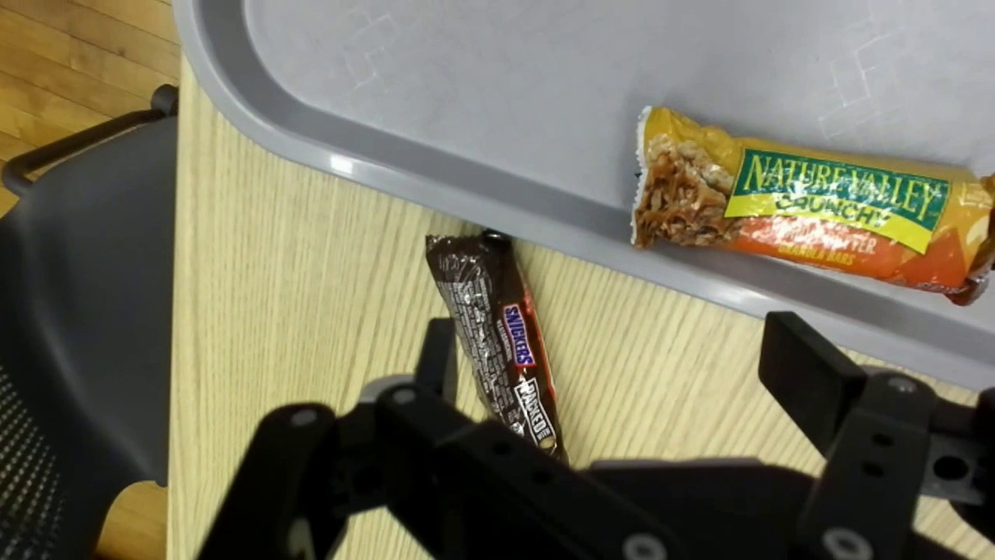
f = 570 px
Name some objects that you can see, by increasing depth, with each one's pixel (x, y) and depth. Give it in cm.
gray plastic tray: [517, 117]; 22.3 cm
brown snickers bar: [480, 282]; 22.6 cm
black chair: [86, 246]; 62.9 cm

